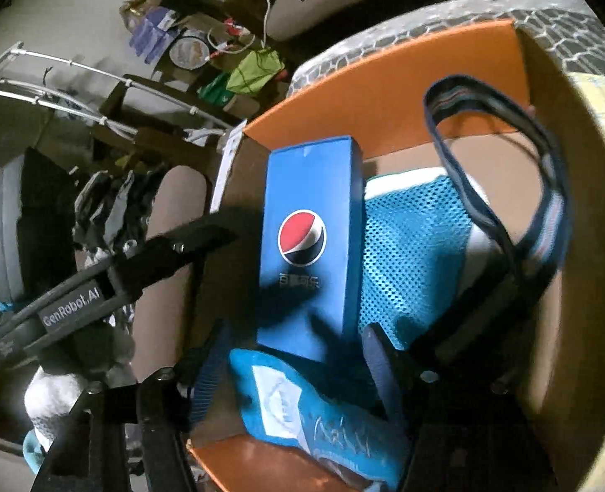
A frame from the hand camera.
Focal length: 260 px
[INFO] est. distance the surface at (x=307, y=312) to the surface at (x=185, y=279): 61.7 centimetres
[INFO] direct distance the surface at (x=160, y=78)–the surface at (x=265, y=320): 176.6 centimetres
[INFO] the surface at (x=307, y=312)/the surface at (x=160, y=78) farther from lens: the surface at (x=160, y=78)
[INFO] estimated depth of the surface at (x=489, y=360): 11.2 centimetres
